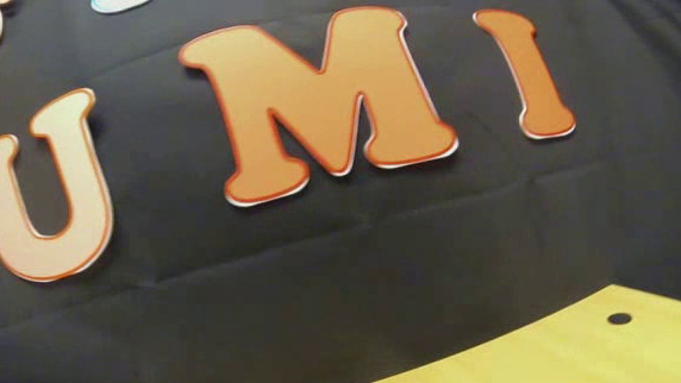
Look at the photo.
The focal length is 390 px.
the point at (x=439, y=245) observed depth: 64 centimetres
camera-to-point at (x=489, y=159) distance: 66 centimetres
distance to the point at (x=506, y=192) minus distance to the point at (x=167, y=249): 14 centimetres
the point at (x=425, y=289) depth estimate: 64 centimetres
the point at (x=454, y=297) distance from viewpoint: 66 centimetres
